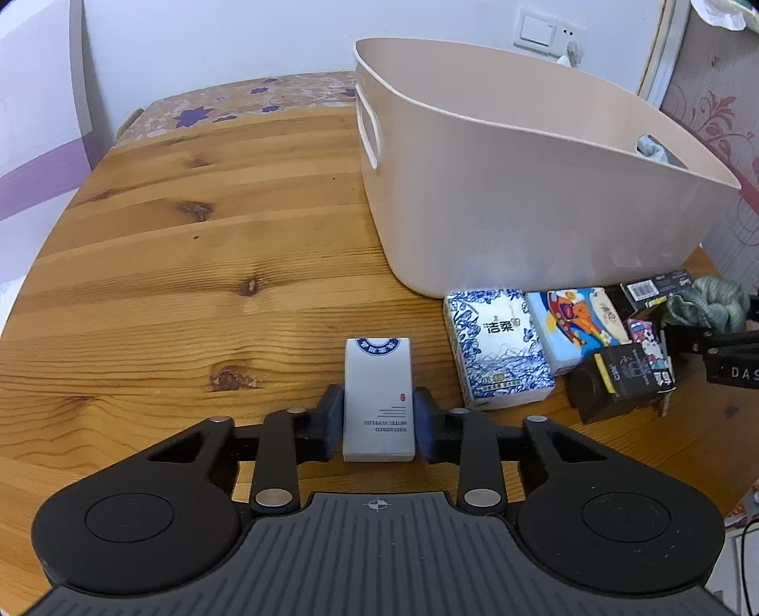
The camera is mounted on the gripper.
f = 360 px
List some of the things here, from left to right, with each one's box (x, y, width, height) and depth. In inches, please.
floral cloth: [118, 72, 237, 73]; 16.7 in
large beige plastic bin: [355, 38, 385, 259]; 4.9 in
blue and white box: [444, 289, 111, 121]; 6.5 in
white light switch: [520, 15, 35, 32]; 18.5 in
blue cartoon box: [526, 288, 104, 87]; 7.1 in
small black box: [567, 343, 92, 81]; 5.8 in
small black box: [605, 269, 88, 52]; 7.7 in

